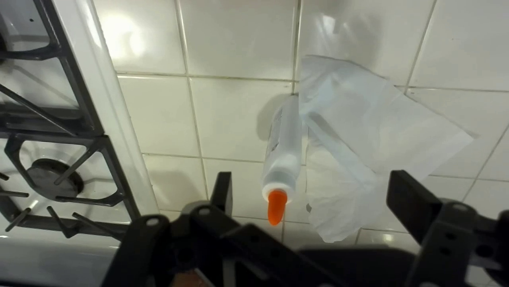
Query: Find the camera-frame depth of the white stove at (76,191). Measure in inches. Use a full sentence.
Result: By my estimate, the white stove at (76,191) is 18.8 inches from the camera.
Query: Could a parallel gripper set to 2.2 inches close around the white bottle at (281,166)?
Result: yes
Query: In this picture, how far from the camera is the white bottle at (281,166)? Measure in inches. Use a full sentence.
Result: The picture puts the white bottle at (281,166) at a depth of 9.0 inches.
